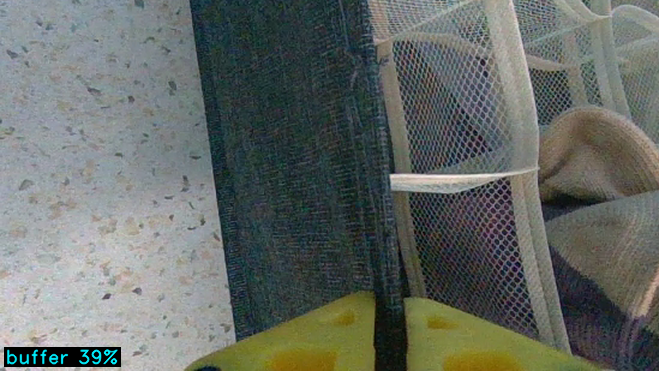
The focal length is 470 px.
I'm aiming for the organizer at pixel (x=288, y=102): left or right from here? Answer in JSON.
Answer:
{"result": "left"}
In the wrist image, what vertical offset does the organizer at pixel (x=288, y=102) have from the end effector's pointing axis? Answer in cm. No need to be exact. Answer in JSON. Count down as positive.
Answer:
{"down_cm": -3}
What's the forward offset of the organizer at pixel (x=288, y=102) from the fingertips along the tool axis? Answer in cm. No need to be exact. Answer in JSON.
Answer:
{"result_cm": 4}
